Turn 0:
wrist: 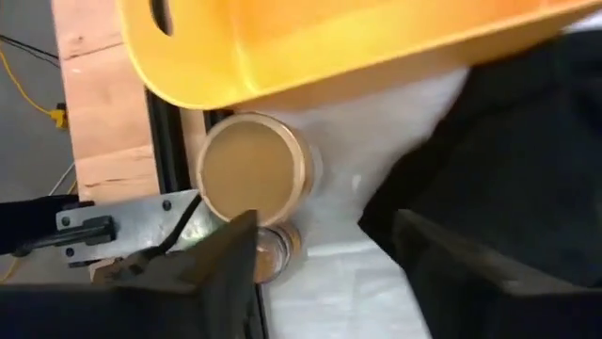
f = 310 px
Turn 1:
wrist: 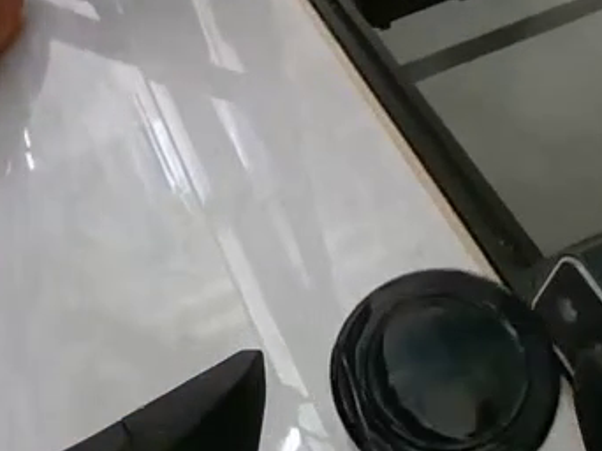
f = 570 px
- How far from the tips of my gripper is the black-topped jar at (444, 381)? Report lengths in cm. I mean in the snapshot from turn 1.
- That's about 0.5 cm.
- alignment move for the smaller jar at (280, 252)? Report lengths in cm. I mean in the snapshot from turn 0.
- The offset is 2.7 cm left and 7.2 cm down.
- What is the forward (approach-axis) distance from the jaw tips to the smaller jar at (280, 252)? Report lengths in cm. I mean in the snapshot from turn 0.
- About 8.8 cm.
